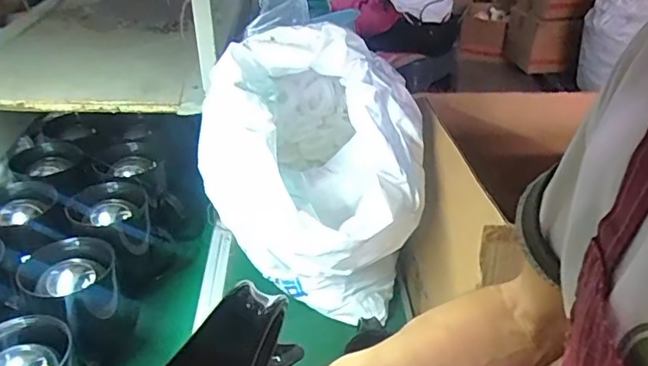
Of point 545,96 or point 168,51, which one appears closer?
point 545,96

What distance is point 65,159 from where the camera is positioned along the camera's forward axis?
1.006 meters

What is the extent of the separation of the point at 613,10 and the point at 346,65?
6.678ft

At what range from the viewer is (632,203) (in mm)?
256

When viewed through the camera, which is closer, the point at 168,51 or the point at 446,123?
the point at 446,123

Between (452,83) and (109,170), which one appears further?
(452,83)

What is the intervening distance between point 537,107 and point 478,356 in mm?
638

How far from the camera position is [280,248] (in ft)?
2.637

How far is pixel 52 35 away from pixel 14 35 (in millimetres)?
93

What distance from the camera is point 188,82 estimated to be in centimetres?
101.2

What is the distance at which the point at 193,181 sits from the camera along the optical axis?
1031 millimetres

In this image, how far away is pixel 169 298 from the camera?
38.10 inches

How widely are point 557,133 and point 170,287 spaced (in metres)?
0.751

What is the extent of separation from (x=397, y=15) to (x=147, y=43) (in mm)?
1009

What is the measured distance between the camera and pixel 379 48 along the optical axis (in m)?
1.890

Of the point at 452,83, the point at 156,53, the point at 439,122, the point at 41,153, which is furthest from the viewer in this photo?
the point at 452,83

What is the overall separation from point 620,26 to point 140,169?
223.1cm

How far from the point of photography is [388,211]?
724mm

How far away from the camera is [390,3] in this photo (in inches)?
74.54

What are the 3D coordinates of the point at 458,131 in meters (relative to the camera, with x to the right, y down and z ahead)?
(0.237, -0.090, 0.935)

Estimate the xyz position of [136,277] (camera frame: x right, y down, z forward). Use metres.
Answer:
(-0.327, 0.165, 0.926)

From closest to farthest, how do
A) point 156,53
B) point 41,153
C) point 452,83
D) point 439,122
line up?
1. point 439,122
2. point 41,153
3. point 156,53
4. point 452,83

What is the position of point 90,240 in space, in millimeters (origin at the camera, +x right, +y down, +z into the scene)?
(-353, 87, 804)
